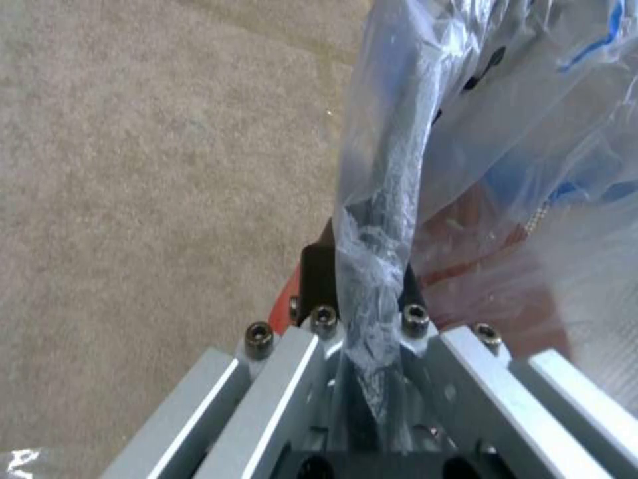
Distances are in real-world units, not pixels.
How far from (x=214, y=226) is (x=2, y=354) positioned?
0.838 ft

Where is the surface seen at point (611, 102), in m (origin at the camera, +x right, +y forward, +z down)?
(0.142, 0.157, -0.050)

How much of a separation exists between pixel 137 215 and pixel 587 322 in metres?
0.492

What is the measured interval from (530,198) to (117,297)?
438 mm

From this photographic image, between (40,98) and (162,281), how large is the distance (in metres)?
0.276

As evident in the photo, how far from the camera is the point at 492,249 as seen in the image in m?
0.200

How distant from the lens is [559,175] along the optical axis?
174 mm

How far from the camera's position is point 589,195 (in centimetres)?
17.7

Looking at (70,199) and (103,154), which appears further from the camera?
(103,154)

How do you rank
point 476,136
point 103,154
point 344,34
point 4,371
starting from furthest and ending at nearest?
point 344,34 → point 103,154 → point 4,371 → point 476,136

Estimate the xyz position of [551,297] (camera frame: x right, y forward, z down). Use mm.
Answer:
(140, 194, 26)

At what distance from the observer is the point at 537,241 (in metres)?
0.192

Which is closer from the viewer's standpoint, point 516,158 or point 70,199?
point 516,158

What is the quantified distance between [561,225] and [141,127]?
0.544 m

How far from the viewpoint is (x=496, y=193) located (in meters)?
0.187

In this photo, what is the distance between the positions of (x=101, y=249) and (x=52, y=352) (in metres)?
0.105

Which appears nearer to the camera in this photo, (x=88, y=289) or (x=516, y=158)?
(x=516, y=158)

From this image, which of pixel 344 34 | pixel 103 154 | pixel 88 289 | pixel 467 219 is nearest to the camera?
pixel 467 219

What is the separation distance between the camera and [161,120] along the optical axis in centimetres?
52.7

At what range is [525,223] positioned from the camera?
190 mm

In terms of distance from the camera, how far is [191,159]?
519 millimetres

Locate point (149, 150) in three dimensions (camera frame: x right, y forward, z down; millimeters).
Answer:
(-262, 498, -103)

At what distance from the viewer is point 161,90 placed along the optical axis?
0.550 meters
